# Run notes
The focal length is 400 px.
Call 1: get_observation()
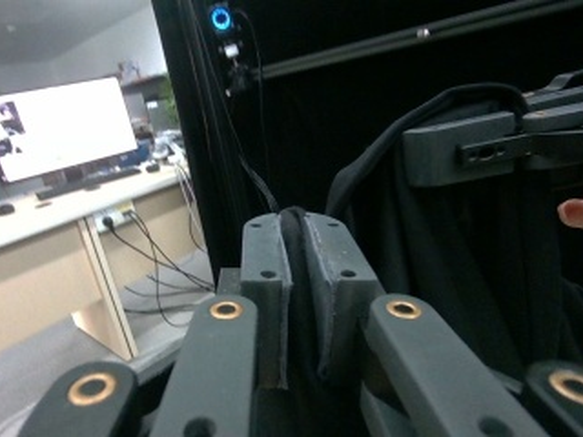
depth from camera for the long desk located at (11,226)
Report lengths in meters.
1.29 meters.

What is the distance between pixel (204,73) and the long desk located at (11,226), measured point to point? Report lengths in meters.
0.85 meters.

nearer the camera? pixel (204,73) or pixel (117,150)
Pixel (204,73).

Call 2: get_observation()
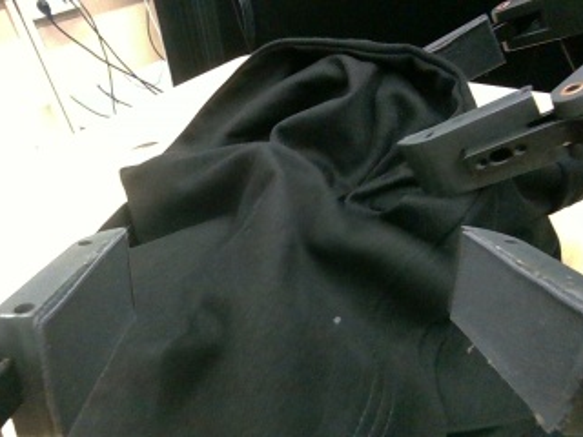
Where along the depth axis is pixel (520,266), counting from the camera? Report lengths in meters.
0.08 meters.

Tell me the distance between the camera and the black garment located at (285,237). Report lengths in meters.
0.12 meters.

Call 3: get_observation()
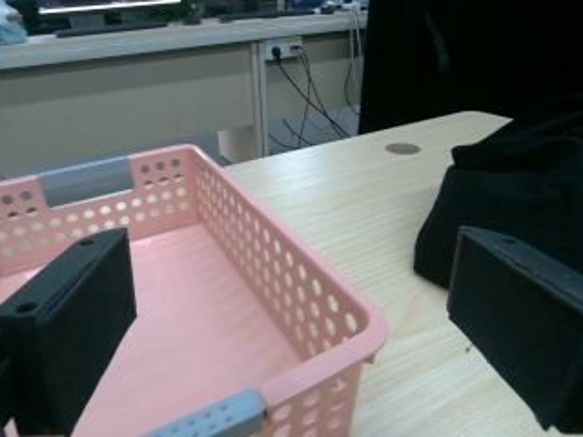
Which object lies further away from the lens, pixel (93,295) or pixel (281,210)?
Pixel (281,210).

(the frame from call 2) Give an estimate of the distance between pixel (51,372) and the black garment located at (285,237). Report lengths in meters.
0.07 meters.

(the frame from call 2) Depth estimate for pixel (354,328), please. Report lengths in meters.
0.11 meters.

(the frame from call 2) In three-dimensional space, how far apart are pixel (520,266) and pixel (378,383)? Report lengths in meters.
0.05 meters.

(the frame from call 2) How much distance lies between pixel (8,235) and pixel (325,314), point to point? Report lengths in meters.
0.28 meters.

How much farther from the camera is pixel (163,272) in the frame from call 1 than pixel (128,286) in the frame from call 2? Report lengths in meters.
1.67 meters.

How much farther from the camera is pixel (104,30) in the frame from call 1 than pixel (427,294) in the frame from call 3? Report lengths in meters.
5.26 meters.

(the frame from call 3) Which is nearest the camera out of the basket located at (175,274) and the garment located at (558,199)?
The garment.

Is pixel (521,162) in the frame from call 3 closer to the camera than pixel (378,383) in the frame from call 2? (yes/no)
No.

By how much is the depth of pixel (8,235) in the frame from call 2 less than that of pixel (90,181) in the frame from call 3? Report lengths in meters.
0.07 meters.

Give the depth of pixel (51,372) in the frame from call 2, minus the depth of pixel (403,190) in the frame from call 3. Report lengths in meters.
-0.41 meters.

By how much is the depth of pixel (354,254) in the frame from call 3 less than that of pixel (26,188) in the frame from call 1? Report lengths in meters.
1.29 meters.

